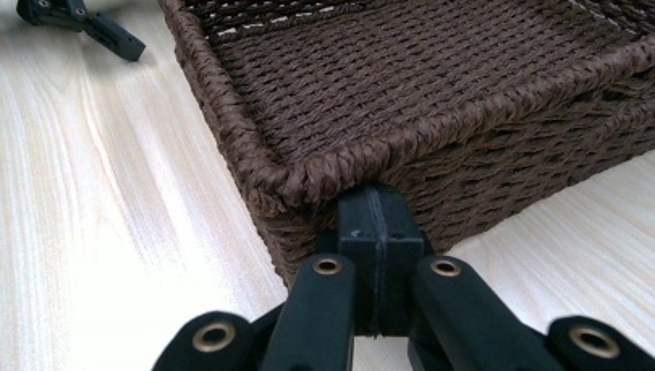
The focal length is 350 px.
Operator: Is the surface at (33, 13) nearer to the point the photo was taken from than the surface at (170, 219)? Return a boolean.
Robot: false
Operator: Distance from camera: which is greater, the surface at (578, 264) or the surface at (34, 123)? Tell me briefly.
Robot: The surface at (34, 123) lies farther out.
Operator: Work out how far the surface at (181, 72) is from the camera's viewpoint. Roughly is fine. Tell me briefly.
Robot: Roughly 305 millimeters from the viewpoint.
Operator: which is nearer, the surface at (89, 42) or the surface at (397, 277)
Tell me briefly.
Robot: The surface at (397, 277) is nearer the lens.
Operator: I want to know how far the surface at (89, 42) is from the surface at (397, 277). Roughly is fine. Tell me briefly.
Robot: Looks like 384 millimeters.
